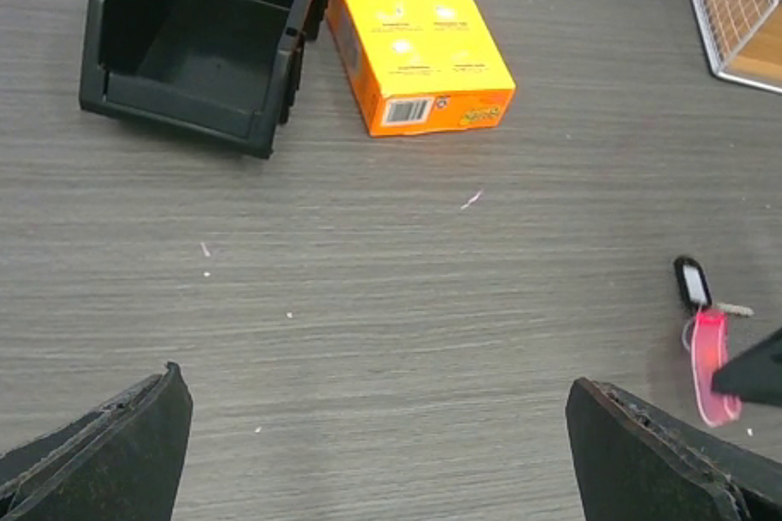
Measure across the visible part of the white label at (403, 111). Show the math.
Actual span ≈ 3.2 cm
Edge pixels: (384, 113), (428, 110)
Apparent span = √((428 − 384)² + (113 − 110)²) = 44 px
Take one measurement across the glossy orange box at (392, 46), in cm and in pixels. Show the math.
Actual span ≈ 11.0 cm
Edge pixels: (343, 64), (480, 16)
Apparent span = √((480 − 343)² + (64 − 16)²) = 145 px
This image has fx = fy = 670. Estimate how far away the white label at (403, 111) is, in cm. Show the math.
Distance from the camera = focal length × actual span ÷ apparent span = 670 × 3.2 ÷ 44 = 48.7 cm
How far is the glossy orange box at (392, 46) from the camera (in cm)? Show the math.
Distance from the camera = focal length × actual span ÷ apparent span = 670 × 11.0 ÷ 145 = 50.8 cm
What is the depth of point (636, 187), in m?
0.514
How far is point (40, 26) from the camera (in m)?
0.461
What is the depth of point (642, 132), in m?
0.544
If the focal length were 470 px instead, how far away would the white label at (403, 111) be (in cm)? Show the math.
Distance from the camera = focal length × actual span ÷ apparent span = 470 × 3.2 ÷ 44 = 34.2 cm
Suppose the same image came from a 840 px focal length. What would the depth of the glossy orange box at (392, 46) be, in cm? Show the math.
Distance from the camera = focal length × actual span ÷ apparent span = 840 × 11.0 ÷ 145 = 63.7 cm
